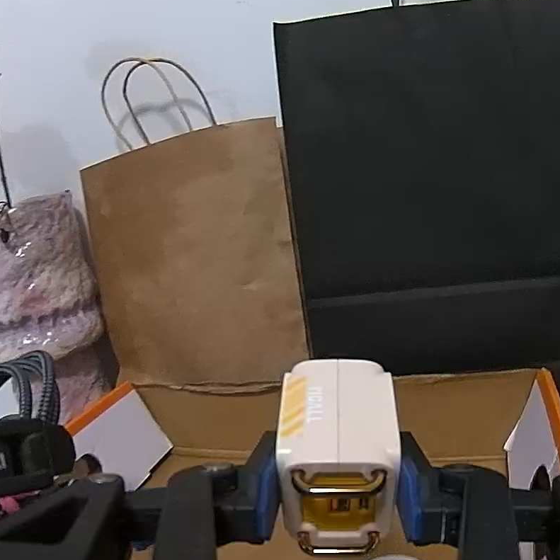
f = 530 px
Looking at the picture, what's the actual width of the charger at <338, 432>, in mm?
30 millimetres
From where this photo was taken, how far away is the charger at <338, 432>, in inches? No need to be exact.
5 inches
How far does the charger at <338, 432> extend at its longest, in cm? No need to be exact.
5 centimetres
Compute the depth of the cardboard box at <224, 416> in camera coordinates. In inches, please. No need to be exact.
16 inches
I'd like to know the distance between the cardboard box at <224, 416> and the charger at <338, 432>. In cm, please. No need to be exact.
30 centimetres
